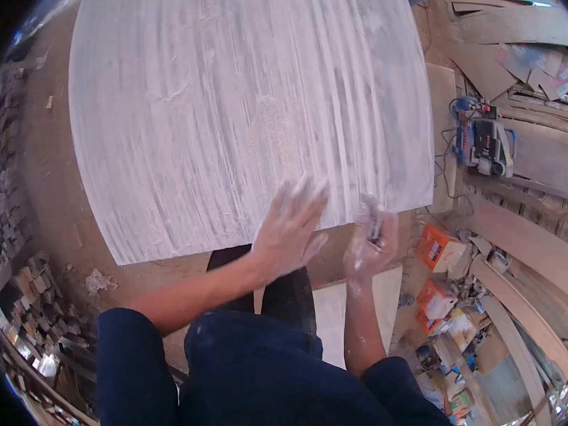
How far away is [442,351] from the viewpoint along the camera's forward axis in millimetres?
1522

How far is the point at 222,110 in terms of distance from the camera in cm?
29.9

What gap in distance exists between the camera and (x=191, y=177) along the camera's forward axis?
33.8 centimetres

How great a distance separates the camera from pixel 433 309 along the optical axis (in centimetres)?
129.2

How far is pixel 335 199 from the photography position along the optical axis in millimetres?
367

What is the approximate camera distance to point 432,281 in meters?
1.374

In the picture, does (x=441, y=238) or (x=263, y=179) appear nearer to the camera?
(x=263, y=179)

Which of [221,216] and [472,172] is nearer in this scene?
[221,216]

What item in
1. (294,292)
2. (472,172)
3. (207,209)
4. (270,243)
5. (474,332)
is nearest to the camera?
(270,243)

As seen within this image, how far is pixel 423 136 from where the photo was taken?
32.4cm

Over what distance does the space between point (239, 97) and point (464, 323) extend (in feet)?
7.352

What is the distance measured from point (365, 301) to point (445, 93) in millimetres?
1316

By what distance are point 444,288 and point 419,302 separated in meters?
0.259

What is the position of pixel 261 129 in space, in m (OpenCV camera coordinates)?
(-0.035, -0.126, 0.316)

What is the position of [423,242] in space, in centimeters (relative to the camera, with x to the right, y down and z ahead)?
(94.6, 20.6, 126.3)

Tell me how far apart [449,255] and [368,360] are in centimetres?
119.0

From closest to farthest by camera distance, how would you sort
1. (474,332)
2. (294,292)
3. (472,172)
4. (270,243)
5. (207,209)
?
1. (270,243)
2. (207,209)
3. (294,292)
4. (472,172)
5. (474,332)

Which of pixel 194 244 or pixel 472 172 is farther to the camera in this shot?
pixel 472 172

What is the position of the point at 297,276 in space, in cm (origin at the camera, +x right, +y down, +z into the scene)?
(3.8, 17.9, 60.0)

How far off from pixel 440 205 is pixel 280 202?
136.1 cm

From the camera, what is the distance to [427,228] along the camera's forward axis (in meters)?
1.243

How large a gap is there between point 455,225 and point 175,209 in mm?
1696

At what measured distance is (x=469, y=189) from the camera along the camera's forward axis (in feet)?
3.671
